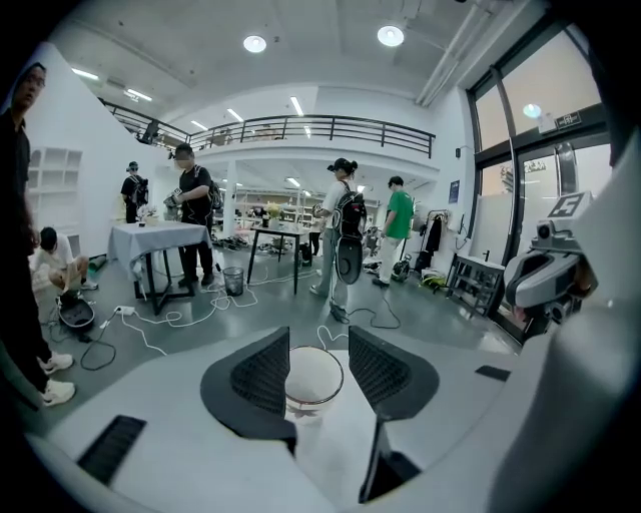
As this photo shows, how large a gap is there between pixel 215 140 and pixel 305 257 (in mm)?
5605

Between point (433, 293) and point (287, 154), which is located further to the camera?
point (287, 154)

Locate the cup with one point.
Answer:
(313,377)

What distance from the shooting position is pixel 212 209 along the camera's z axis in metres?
1.693

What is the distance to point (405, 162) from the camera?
3.357m

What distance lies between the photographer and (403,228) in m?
2.311

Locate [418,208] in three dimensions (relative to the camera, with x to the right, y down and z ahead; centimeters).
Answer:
(264.9, -122.1, 360.7)

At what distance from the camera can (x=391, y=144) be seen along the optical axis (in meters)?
3.530

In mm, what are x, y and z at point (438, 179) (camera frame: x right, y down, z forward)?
(3174, -2000, 3238)

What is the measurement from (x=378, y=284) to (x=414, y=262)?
1628 millimetres

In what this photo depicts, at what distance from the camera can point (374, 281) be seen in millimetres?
2818

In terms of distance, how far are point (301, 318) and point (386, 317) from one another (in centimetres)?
104.1

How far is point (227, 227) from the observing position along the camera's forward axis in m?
4.494

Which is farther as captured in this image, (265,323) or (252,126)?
(252,126)

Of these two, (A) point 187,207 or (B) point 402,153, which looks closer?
(A) point 187,207

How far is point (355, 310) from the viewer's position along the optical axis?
72.10 inches

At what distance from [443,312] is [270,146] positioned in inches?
213.70

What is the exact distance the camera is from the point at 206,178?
1437 millimetres
